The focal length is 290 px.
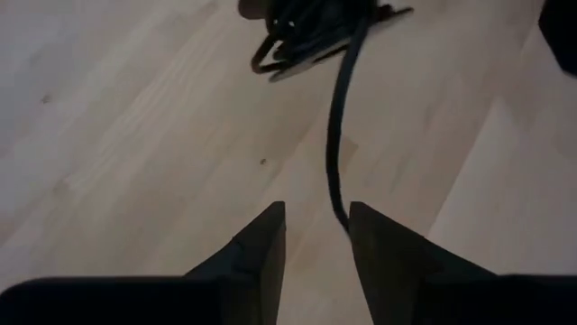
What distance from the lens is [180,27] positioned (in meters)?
0.251

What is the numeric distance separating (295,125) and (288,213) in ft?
0.237

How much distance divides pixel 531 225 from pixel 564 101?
0.131 meters

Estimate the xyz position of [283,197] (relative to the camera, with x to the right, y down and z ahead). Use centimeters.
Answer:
(-0.5, 2.5, 23.0)

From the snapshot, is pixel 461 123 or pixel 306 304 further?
pixel 461 123

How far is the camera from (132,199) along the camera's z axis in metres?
0.217

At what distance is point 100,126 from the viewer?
0.739 ft

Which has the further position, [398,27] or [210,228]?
[398,27]

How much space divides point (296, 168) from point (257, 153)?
1.32 inches

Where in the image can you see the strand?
[343, 212]

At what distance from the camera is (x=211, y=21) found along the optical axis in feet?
0.839

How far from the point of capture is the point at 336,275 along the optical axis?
221 millimetres

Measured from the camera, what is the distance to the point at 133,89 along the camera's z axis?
0.235 metres

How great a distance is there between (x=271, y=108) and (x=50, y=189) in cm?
17.6

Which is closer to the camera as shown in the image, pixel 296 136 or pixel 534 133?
pixel 296 136

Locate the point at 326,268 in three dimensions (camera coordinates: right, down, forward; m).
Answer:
(0.028, 0.079, 0.222)

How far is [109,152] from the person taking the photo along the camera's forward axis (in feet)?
0.728

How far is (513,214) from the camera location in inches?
9.79
